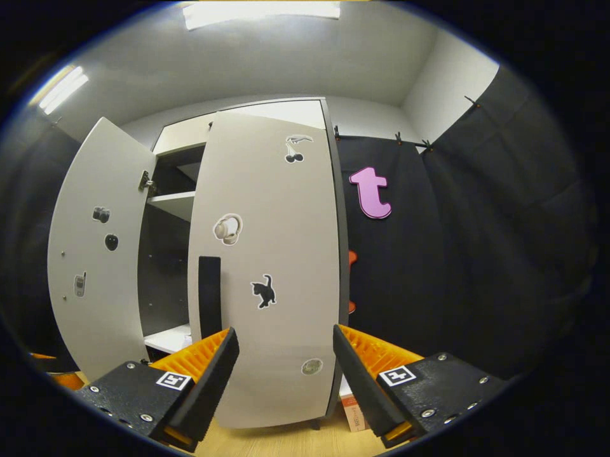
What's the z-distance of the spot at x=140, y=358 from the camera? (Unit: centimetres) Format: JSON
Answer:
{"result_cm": 28.7}
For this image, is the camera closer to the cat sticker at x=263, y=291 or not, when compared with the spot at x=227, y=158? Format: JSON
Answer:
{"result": true}
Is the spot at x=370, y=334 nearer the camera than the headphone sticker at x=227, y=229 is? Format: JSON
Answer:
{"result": false}
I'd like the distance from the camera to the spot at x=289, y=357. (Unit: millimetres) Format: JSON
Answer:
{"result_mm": 306}
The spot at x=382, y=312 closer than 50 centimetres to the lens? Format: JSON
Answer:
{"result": false}
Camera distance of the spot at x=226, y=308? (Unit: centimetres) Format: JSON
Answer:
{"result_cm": 32.5}
